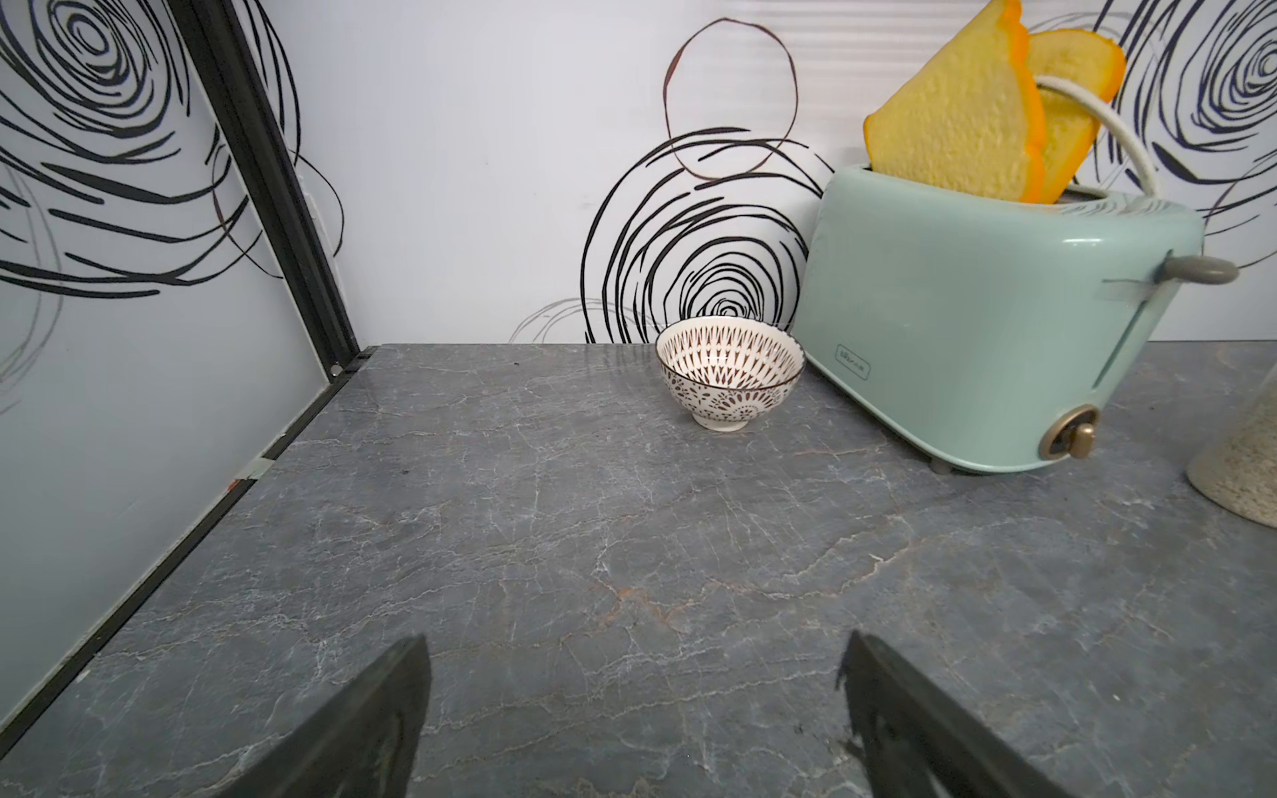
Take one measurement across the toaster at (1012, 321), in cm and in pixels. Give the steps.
Real size: about 15.7 cm
Opposite edges: (997, 471), (1024, 203)
Apparent size = sqrt((1024 - 997)^2 + (471 - 203)^2) = 269 px
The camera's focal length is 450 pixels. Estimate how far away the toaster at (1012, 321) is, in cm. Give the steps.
Depth = focal length * real size / apparent size = 450 * 15.7 / 269 = 26.3 cm
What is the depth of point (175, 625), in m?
0.237
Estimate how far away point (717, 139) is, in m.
0.423
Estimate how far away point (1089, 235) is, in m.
0.233
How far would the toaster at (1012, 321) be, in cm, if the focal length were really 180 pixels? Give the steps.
Depth = focal length * real size / apparent size = 180 * 15.7 / 269 = 10.5 cm
